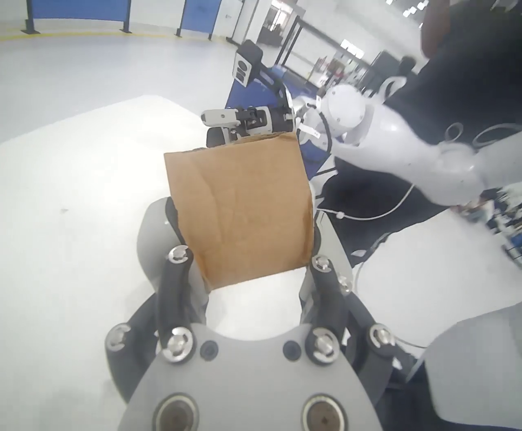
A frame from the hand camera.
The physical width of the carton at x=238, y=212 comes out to 8.0 centimetres.
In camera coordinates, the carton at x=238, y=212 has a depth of 11.4 centimetres.
